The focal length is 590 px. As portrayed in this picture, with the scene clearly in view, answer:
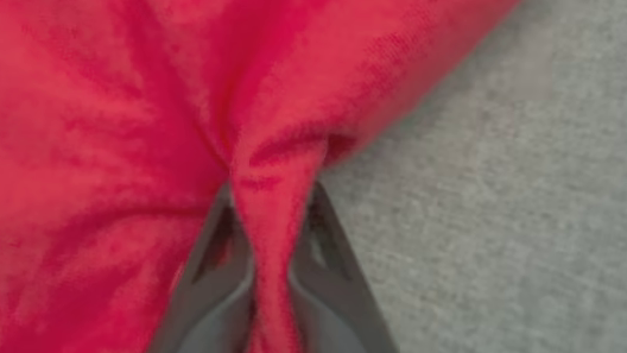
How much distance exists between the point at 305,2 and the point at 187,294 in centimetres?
5.3

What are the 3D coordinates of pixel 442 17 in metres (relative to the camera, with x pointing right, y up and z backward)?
(0.021, 0.026, -0.097)

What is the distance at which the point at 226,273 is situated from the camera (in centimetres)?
8.0

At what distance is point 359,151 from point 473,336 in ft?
0.12

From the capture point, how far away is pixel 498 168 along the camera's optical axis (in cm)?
10.3

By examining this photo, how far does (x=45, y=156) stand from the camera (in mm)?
99

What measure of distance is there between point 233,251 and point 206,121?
0.081 feet

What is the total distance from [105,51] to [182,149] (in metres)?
0.02

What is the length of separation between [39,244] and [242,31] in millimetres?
50

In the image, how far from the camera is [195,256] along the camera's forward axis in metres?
0.08

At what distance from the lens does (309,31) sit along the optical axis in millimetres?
97

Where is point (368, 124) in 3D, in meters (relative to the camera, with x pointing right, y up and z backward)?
(0.009, 0.008, -0.095)

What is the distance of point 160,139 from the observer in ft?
0.33

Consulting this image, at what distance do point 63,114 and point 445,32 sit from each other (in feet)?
0.22

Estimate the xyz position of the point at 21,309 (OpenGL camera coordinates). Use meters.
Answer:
(-0.048, -0.022, -0.093)

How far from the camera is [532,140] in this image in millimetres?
105

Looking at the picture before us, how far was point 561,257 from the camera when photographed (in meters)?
0.10

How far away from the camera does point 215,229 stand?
8.7cm
